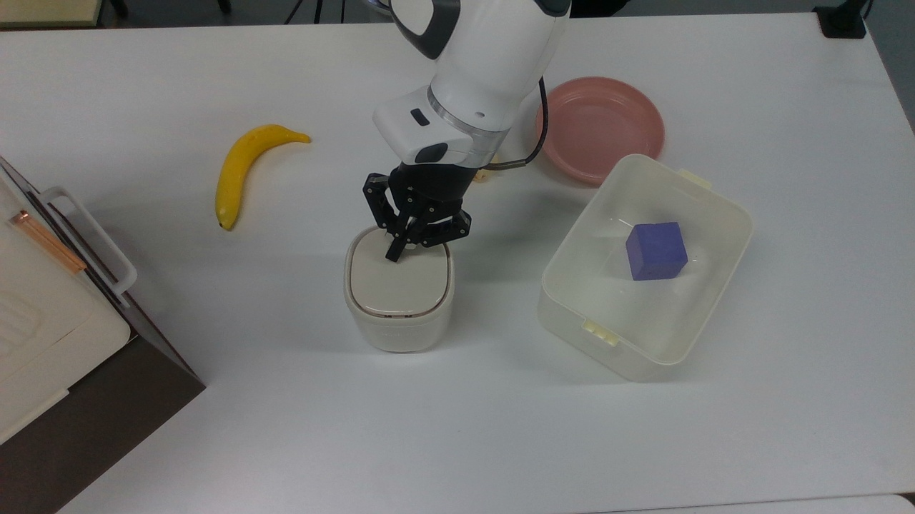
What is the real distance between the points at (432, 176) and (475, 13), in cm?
16.4
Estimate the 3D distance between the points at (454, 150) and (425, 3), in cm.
12.9
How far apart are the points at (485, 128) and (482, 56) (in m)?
0.07
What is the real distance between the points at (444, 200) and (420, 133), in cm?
10.1
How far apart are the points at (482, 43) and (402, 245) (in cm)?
27.4
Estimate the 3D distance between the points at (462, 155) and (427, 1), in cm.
13.8
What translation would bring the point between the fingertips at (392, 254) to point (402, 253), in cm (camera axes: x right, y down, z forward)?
1.3, -0.2, -1.3
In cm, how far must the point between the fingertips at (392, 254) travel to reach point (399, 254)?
2.0
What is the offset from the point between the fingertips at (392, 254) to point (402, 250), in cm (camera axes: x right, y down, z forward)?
1.3, -0.5, -1.7
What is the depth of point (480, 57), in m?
0.53
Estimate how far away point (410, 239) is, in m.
0.72
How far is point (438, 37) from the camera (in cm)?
56.1
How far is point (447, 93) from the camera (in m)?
0.57
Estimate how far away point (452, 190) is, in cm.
64.1
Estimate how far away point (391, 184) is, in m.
0.68
